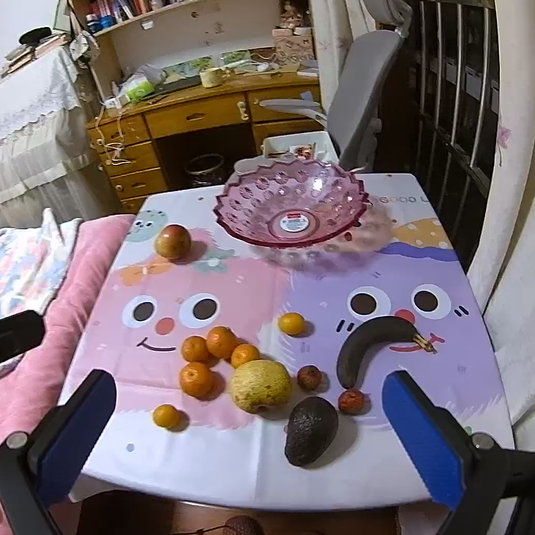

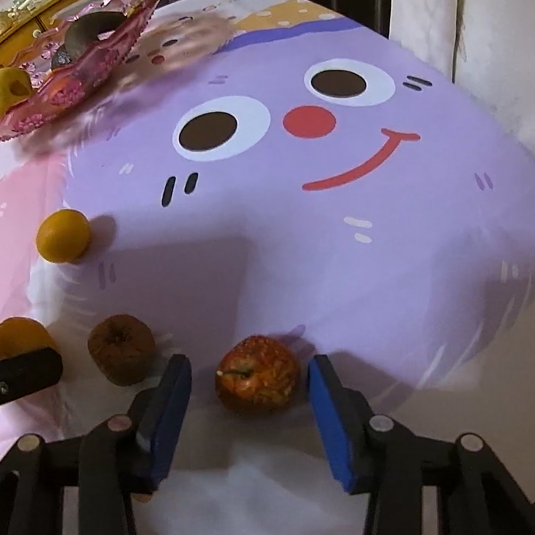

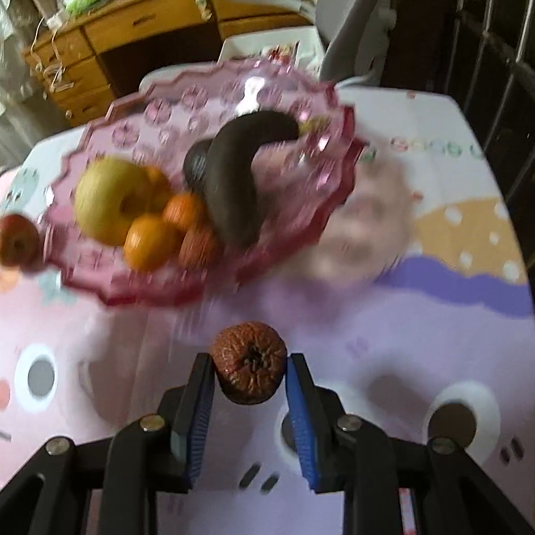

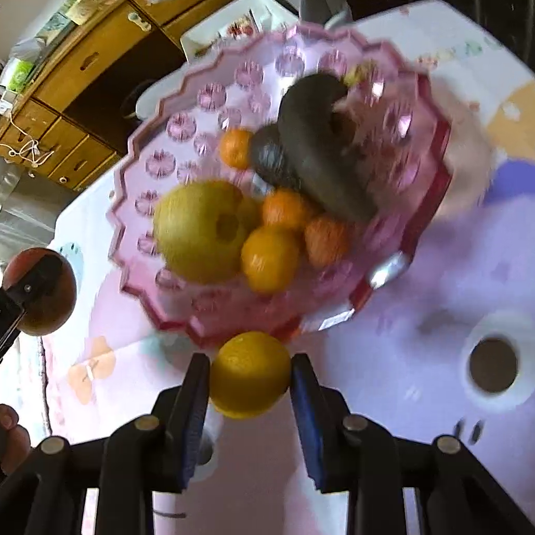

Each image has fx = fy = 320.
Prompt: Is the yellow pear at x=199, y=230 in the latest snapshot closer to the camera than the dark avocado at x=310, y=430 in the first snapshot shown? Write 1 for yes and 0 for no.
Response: 1

